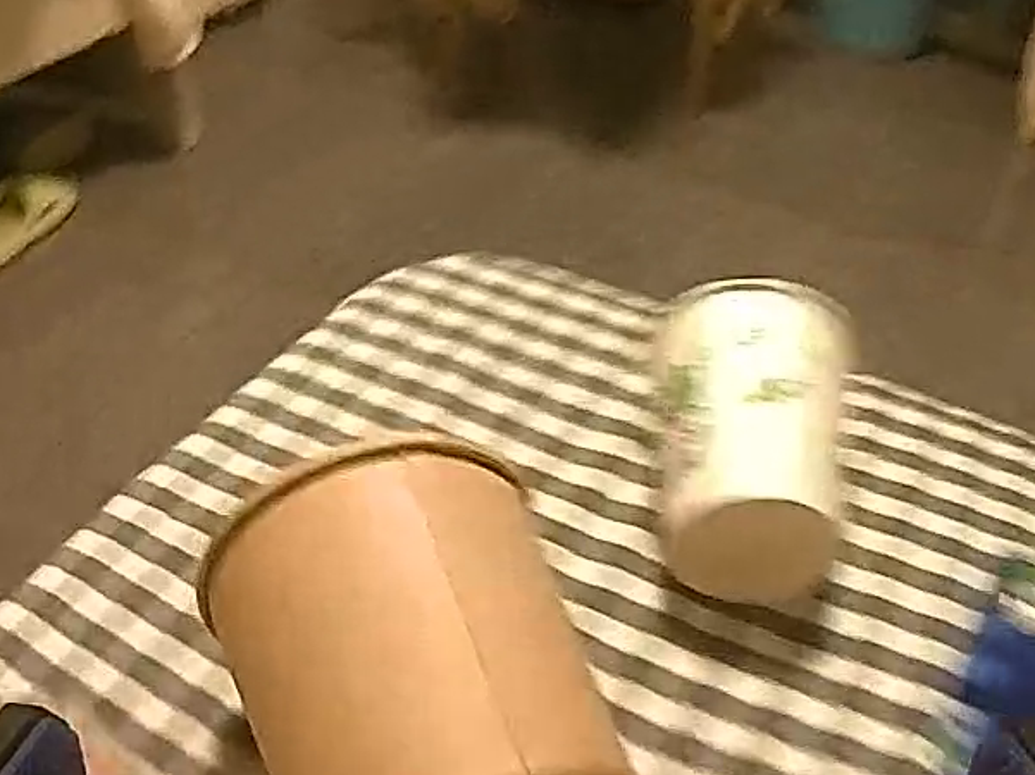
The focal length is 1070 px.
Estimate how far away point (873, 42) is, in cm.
220.4
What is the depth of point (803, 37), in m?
2.275
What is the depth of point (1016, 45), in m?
2.160
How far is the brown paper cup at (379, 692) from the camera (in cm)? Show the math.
Physical size ≈ 7.3 cm
Endpoints: (257, 742), (567, 618)
Size in the image = √((567 - 257)² + (742 - 618)²) = 334 px
Distance = focal length × physical size / size in the image = 1070 × 7.3 / 334 = 23.4 cm
